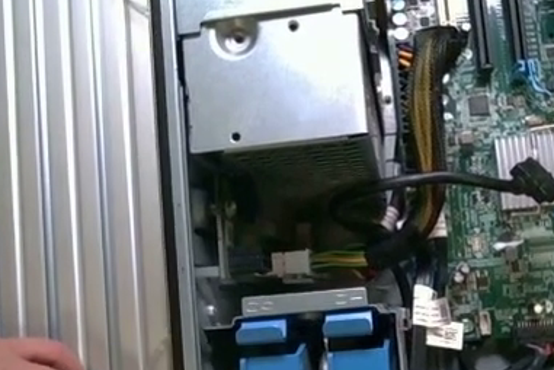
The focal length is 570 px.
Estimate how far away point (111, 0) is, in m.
0.39
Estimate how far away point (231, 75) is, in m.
0.20
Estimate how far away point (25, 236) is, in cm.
38.4
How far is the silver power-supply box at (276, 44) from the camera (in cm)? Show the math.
Physical span ≈ 6.5 cm
Opposite edges: (182, 53), (367, 37)
Span in the image = √((367 − 182)² + (53 − 37)²) = 186 px
Depth = focal length × physical span / span in the image = 570 × 6.5 / 186 = 19.9 cm
